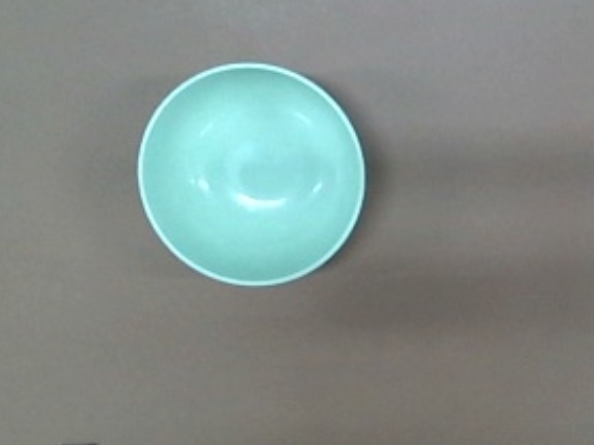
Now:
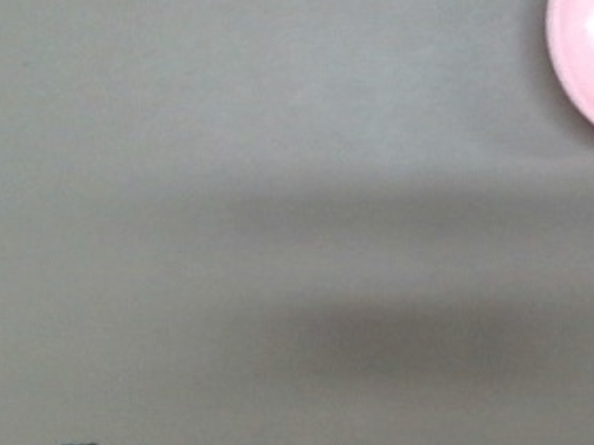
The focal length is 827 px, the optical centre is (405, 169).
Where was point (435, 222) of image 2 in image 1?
out of view
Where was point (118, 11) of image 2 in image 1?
out of view
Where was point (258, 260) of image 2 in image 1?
out of view
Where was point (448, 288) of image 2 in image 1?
[334, 1]
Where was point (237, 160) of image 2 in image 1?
out of view
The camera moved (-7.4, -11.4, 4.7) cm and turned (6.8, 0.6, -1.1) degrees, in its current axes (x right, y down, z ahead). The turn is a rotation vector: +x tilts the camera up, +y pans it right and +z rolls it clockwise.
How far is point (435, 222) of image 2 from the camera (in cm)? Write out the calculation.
Same point in image 1: out of view, so can't triangulate
Depth ≈ 48.0 cm
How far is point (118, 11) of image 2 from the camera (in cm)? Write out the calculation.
Same point in image 1: out of view, so can't triangulate
Depth ≈ 47.3 cm
